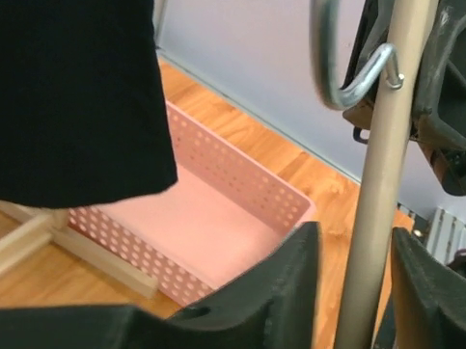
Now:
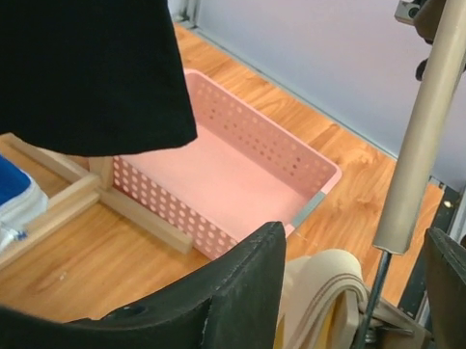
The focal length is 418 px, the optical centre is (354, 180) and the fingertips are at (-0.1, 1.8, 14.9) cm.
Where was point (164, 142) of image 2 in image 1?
[143, 189]
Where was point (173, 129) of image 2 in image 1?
[153, 176]
